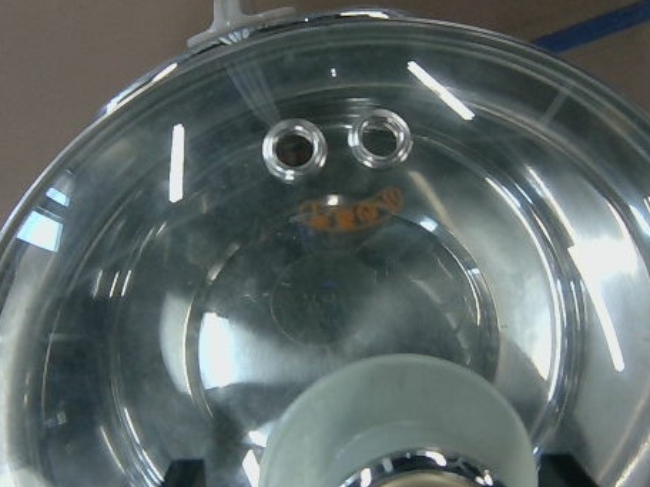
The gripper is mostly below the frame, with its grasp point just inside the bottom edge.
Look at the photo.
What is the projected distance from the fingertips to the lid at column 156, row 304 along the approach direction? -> ~0.114 metres
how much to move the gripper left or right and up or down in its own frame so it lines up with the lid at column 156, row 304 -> 0.080 metres left, 0.020 metres up
